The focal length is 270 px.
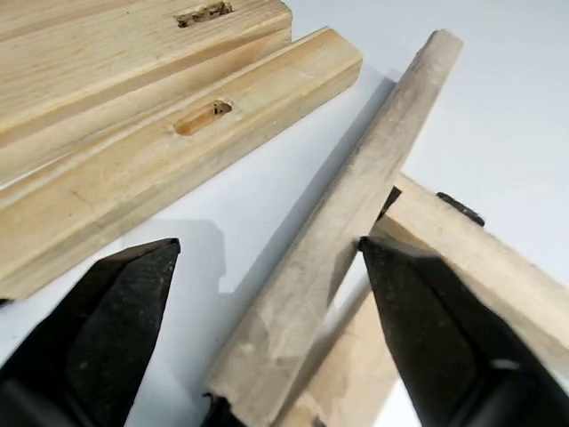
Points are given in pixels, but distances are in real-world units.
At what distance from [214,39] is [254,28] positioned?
0.086 ft

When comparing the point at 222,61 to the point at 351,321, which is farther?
the point at 222,61

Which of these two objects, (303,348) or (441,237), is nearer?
(303,348)

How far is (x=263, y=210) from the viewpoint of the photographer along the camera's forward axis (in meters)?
0.14

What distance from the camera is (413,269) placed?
0.224 feet

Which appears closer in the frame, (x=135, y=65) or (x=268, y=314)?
(x=268, y=314)

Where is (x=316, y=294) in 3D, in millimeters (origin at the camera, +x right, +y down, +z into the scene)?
(12, 22, 90)

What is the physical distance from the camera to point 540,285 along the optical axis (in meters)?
0.11

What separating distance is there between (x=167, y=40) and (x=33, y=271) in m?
0.12

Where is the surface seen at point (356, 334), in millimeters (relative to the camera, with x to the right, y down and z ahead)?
(30, 41, 105)

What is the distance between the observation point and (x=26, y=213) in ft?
0.33

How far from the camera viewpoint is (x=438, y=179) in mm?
154

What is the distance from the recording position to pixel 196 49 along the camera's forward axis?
0.14 metres

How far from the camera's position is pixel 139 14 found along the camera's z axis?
0.467 feet

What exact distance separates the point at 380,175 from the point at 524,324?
0.08m

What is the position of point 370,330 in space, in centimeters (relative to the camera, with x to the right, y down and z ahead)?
(3.6, 4.0, 10.7)

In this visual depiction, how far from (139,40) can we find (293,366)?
0.534 feet

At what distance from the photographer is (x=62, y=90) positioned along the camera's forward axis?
0.12 m

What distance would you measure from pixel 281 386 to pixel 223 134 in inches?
4.11

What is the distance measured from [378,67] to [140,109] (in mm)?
157

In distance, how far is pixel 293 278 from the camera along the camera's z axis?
0.09m
